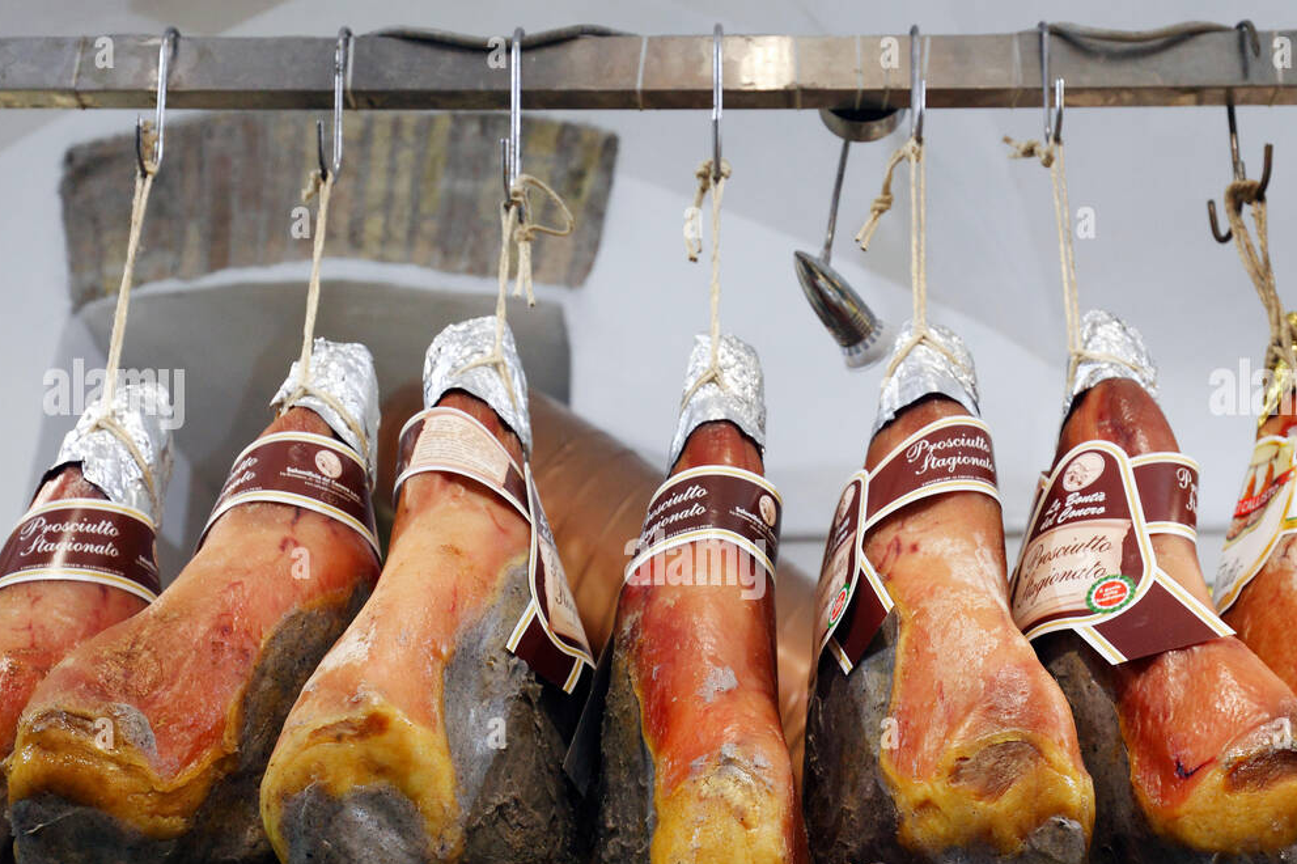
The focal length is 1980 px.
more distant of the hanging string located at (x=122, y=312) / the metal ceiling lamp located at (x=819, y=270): metal ceiling lamp
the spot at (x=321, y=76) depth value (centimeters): 155
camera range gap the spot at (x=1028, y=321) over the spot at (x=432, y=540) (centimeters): 118
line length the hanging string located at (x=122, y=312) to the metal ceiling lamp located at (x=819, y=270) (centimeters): 63
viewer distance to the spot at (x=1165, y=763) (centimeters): 124
